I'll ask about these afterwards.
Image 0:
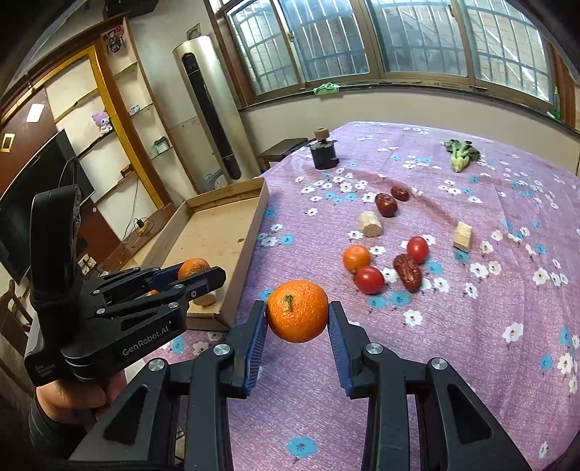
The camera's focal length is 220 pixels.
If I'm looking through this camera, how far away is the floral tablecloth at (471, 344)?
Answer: 5.9 in
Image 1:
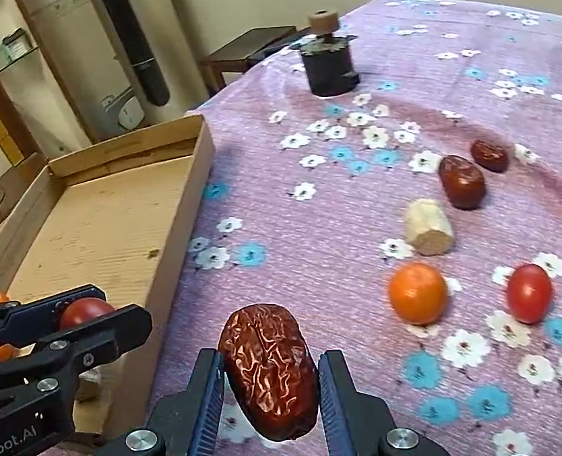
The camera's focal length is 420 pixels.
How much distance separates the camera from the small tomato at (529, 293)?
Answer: 7.4 in
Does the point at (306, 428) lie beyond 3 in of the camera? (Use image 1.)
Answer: yes
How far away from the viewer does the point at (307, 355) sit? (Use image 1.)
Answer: 4.7 in
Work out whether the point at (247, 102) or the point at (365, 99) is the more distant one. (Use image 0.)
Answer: the point at (247, 102)
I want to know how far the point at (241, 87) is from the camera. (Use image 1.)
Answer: 19.8 in
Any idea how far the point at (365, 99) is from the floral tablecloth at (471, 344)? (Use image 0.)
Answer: 58.4 in
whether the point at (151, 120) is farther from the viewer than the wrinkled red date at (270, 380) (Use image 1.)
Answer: yes
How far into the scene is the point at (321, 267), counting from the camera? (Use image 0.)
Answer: 11.0 in
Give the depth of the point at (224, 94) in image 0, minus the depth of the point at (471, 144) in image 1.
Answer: 49.5 in
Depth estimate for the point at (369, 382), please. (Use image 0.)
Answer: 2.5 in
